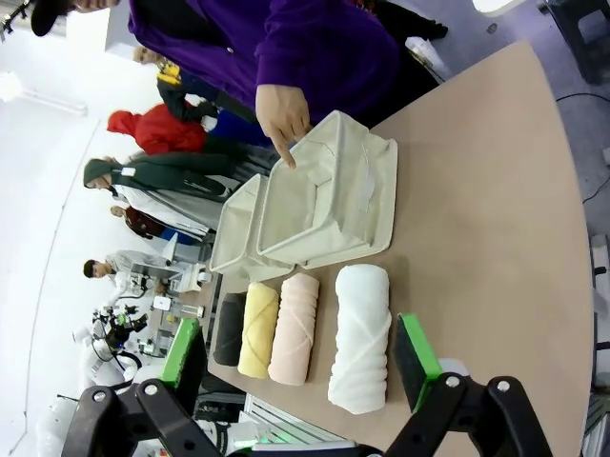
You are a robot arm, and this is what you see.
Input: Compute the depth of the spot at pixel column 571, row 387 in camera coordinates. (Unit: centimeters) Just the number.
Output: 25.0
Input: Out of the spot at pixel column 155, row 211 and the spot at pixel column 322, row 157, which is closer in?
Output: spot at pixel column 322, row 157
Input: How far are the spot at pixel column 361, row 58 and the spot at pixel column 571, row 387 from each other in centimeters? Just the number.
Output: 78.1
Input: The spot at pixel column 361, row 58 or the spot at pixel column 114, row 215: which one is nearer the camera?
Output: spot at pixel column 361, row 58
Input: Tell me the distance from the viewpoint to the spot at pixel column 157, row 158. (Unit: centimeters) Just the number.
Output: 206.4
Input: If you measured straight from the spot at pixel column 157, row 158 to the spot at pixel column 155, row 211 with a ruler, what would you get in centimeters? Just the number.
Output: 39.7
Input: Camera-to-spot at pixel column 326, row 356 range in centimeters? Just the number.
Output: 61.4
